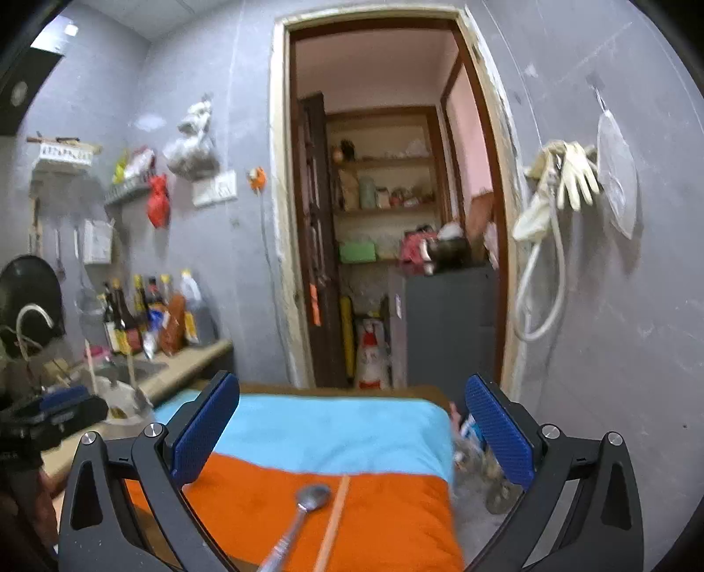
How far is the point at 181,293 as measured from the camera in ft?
2.492

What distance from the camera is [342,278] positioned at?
2.053 m

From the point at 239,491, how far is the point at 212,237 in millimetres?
762

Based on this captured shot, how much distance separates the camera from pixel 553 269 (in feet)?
2.182

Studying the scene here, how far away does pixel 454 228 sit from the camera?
1.231 meters

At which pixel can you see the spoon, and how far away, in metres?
[302, 510], 0.228 metres

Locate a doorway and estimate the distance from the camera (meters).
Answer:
(396, 220), 2.043 meters

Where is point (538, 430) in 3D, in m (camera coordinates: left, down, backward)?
(-0.061, 0.044, -0.063)

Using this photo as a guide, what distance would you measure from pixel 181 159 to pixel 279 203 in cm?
37.2

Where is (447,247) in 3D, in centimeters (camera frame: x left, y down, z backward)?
(-46.8, -22.0, -122.0)

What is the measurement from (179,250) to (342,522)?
3.074ft

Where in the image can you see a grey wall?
(617,330)

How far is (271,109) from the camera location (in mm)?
704

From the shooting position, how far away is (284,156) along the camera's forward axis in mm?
738

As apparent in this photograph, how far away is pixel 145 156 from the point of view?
70.6 centimetres

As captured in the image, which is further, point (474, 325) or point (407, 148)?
point (407, 148)

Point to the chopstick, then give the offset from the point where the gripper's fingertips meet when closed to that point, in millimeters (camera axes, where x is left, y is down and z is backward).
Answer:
(334, 519), offset (18, 208, -88)

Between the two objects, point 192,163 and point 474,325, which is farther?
point 474,325

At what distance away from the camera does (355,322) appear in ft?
6.589

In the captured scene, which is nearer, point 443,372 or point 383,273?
point 443,372

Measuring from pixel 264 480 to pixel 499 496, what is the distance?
3.363ft
